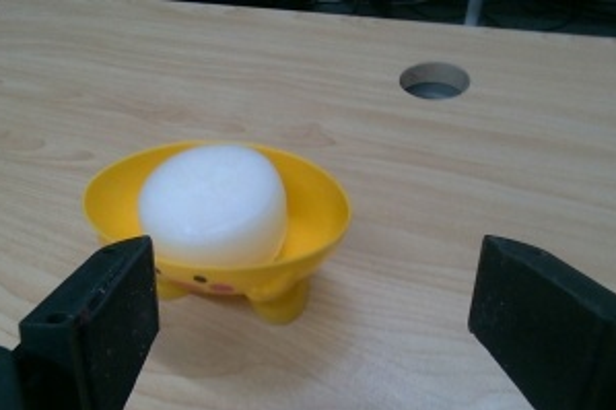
Query: Starting at the yellow dish near (270,283) in the picture, would you move down or up to reach the white ball?
Result: up
Query: Is the white ball more than 0.13 meters in width?
Result: no
Query: Which way does the white ball need to move, left or right, to be horizontally centred in the photo?
Result: right
